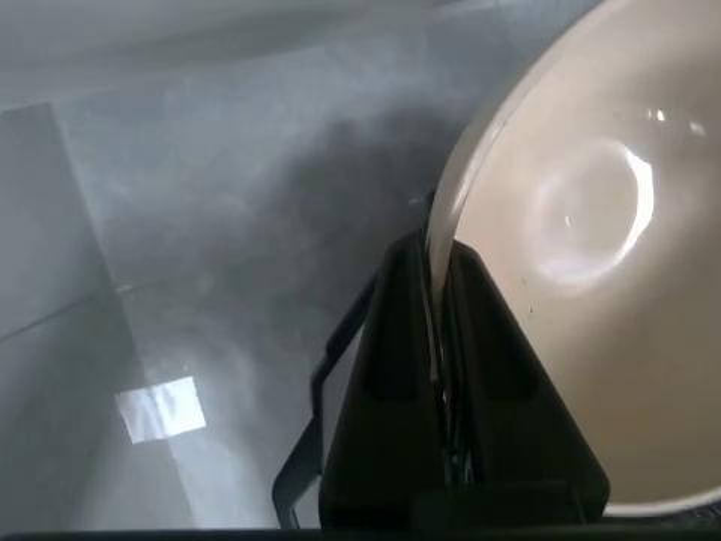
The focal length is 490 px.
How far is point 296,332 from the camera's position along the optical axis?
0.68 meters

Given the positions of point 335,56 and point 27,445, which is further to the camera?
point 335,56

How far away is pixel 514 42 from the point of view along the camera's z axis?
607 mm

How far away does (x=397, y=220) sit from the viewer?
65.1cm

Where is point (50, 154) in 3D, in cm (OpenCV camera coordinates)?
(-36.4, -13.7, 60.4)

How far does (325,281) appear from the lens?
66.9 centimetres

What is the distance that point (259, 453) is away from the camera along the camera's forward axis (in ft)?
2.37

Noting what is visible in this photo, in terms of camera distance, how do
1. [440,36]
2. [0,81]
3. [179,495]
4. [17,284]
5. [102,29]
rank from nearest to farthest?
[102,29] → [0,81] → [17,284] → [440,36] → [179,495]

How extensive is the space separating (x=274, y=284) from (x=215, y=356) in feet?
0.43

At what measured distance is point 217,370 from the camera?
69.2 cm

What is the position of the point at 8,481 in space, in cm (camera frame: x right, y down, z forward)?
(-31.2, 18.8, 45.2)

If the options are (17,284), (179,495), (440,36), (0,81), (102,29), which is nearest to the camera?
(102,29)

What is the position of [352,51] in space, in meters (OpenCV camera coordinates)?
(-0.009, -0.268, 0.608)

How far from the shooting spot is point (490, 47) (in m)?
0.61

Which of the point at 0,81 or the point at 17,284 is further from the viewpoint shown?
the point at 17,284

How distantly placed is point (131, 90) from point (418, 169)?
1.191ft

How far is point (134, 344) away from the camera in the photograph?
0.68 metres

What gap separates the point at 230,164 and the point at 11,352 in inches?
12.14

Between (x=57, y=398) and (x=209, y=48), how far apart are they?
389mm

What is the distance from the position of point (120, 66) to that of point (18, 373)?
1.000ft

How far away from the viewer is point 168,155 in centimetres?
63.2

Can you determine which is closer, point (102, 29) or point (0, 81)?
point (102, 29)

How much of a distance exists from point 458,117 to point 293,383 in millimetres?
425
